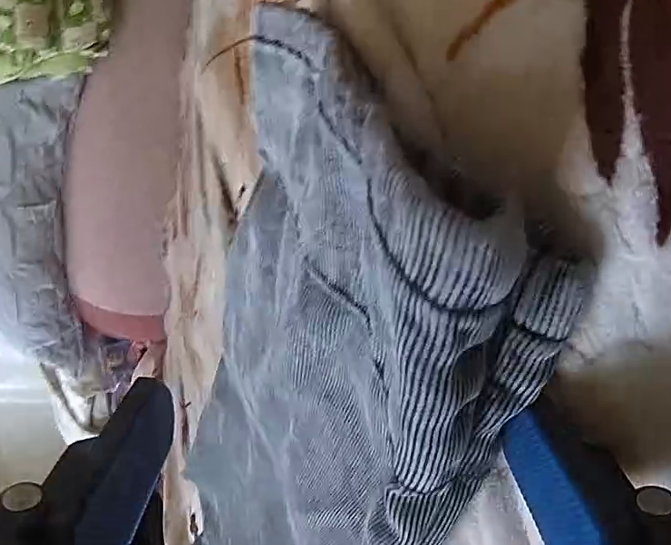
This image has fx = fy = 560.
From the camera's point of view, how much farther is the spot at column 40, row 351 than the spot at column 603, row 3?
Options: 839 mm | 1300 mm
839 mm
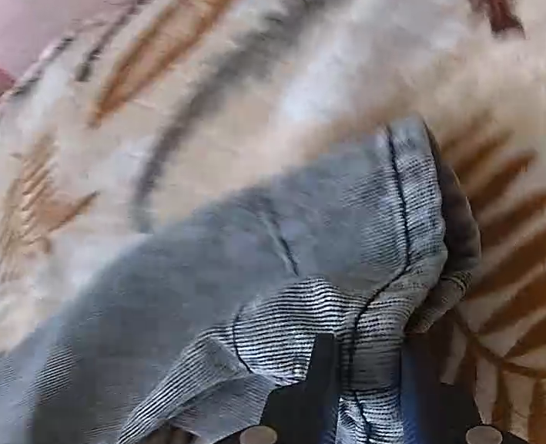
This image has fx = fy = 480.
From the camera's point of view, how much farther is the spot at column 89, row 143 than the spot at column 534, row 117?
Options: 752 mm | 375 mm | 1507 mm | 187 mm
187 mm
